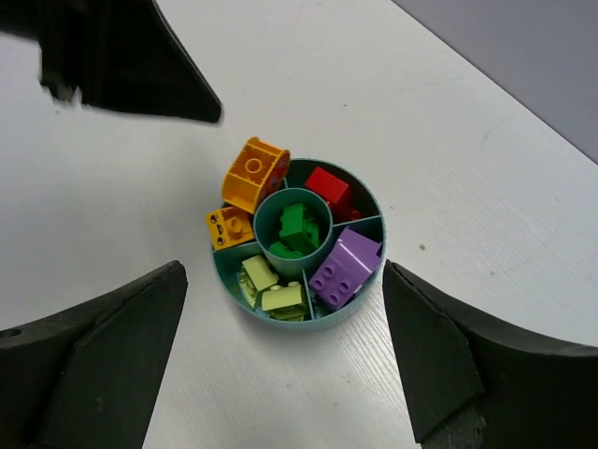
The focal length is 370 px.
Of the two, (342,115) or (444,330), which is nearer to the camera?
(444,330)

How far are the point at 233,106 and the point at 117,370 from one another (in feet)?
1.463

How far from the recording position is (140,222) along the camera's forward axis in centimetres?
43.9

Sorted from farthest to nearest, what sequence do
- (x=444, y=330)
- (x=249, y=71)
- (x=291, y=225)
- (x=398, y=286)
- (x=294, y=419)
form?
(x=249, y=71), (x=294, y=419), (x=291, y=225), (x=398, y=286), (x=444, y=330)

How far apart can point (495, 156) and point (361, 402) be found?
0.310 metres

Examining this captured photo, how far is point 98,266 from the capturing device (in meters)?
0.424

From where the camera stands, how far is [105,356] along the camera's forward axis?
0.089 metres

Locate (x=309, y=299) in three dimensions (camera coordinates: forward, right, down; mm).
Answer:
(286, 8, 54)

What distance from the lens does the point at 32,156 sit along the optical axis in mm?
495

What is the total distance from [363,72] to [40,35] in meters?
0.394

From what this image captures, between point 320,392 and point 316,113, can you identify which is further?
point 316,113

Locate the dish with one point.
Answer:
(299, 321)

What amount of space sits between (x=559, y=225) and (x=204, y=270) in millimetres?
386

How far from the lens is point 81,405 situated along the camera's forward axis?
8.0cm

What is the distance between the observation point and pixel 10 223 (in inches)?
18.08

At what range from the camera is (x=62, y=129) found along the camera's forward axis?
0.508 m

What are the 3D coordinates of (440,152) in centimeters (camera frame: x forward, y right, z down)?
(43.1, 16.7, -9.1)

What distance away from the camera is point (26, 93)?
543 mm
